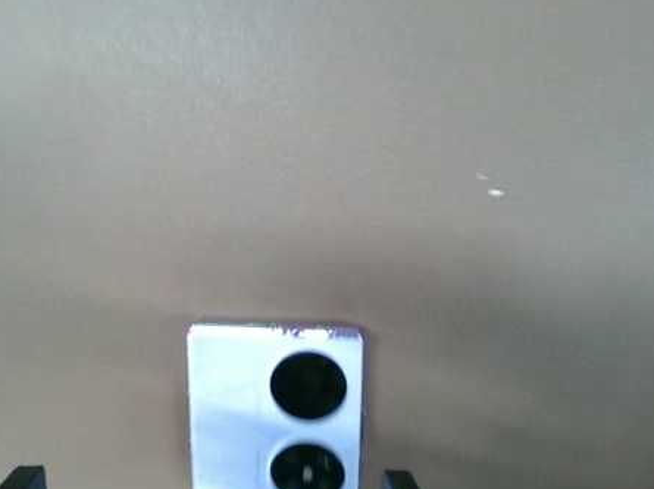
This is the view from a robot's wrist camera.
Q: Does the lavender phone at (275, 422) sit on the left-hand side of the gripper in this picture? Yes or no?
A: no
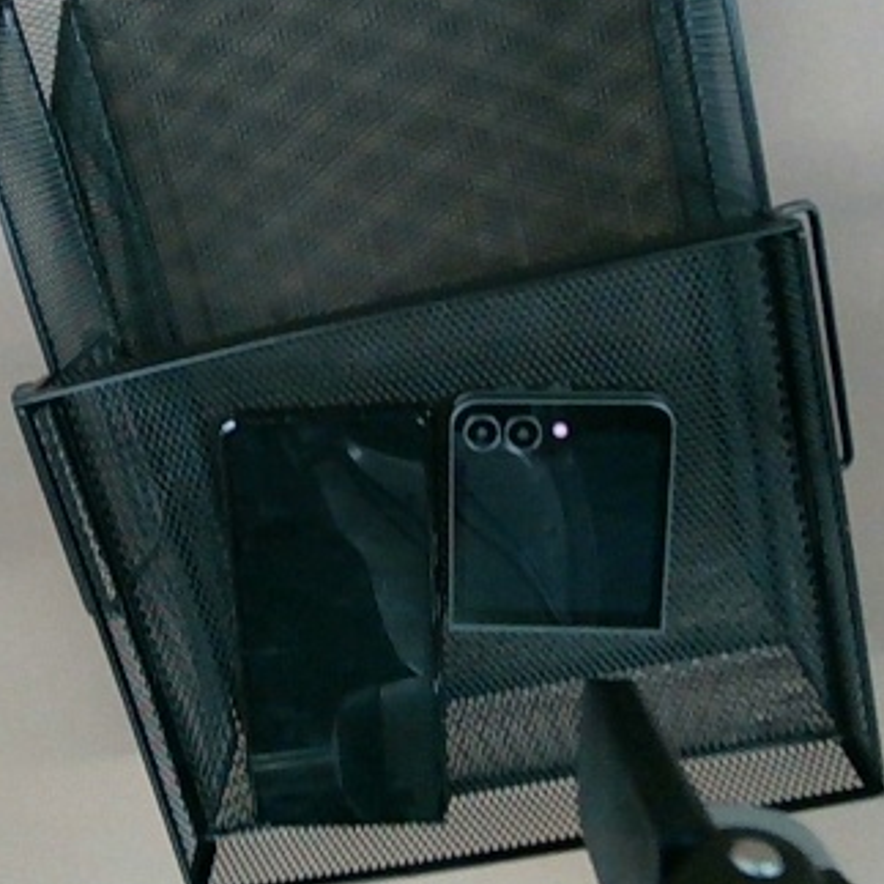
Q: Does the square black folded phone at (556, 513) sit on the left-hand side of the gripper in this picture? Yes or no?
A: no
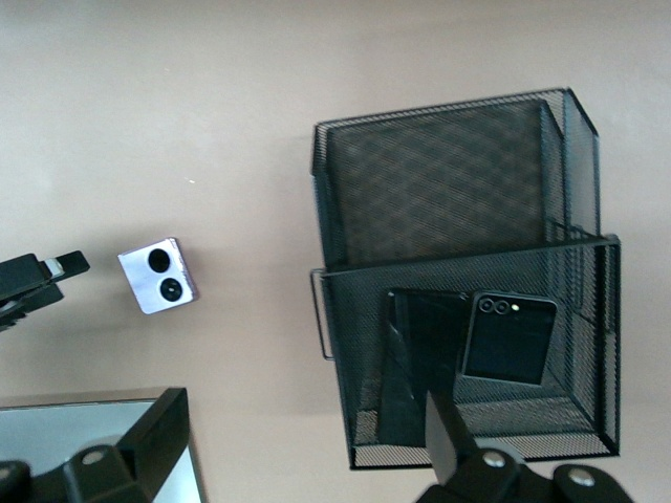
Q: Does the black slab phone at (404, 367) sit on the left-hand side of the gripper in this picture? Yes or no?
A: no
